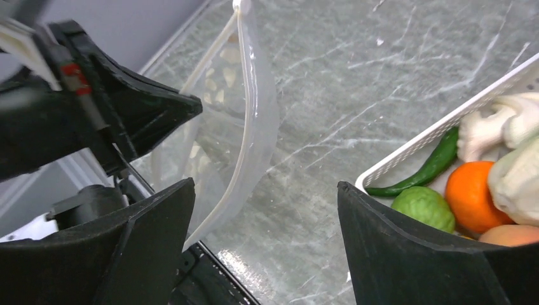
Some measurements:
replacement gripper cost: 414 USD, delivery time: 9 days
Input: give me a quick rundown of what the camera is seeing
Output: Two dark gripper fingers reach in from the bottom over a grey, veined countertop. On the right is a white container of fruit and vegetables, or lookalikes of them. On the left there's black equipment and a curved, translucent mesh-like piece with a pale rim.
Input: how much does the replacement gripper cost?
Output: The replacement gripper costs 414 USD.
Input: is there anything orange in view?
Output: Yes, there's a round orange item in among the produce on the right.
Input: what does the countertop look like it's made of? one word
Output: Marble
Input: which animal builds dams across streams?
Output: The beaver
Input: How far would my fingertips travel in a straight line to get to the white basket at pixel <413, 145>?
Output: 250 millimetres
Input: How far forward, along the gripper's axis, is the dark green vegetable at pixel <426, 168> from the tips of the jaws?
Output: 132 millimetres
